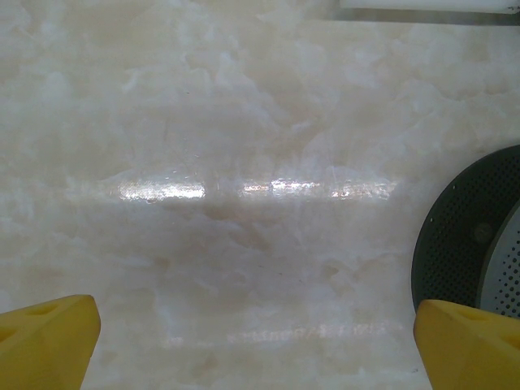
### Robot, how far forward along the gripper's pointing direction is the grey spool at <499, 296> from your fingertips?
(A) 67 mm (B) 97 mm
A

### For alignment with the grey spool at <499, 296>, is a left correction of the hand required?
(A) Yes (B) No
B

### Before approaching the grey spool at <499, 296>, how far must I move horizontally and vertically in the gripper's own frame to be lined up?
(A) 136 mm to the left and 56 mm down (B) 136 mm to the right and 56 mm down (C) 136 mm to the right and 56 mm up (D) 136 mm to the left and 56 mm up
B

